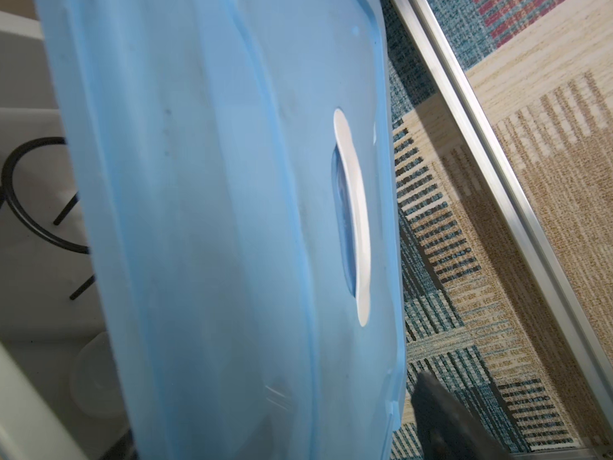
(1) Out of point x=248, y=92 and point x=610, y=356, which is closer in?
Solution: point x=248, y=92
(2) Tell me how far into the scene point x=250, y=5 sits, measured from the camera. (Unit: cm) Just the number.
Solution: 8.5
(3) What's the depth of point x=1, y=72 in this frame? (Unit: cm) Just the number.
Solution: 16.2
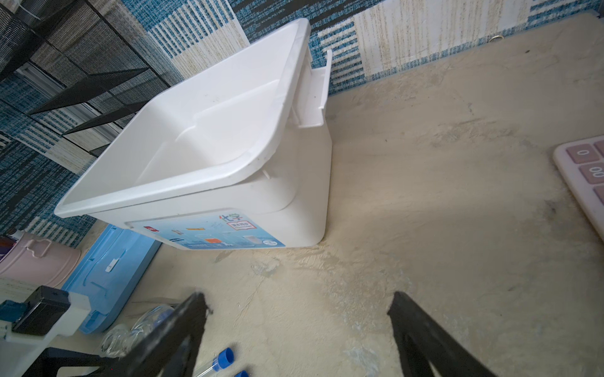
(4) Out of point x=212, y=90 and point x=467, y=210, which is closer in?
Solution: point x=467, y=210
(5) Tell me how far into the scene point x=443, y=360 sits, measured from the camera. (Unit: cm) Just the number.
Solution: 6.2
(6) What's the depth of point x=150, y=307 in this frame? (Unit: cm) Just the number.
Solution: 34.2
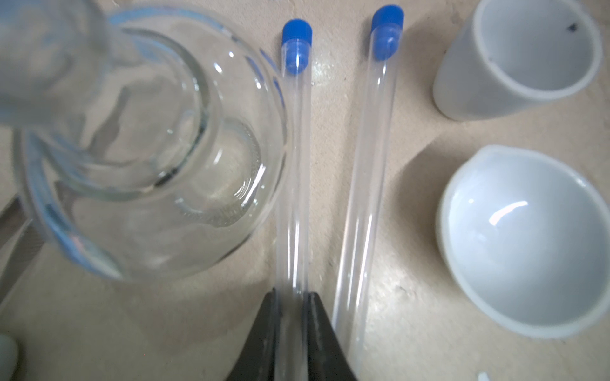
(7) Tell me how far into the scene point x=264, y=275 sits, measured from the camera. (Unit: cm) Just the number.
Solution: 10.1
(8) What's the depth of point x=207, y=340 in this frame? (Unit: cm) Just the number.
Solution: 9.7
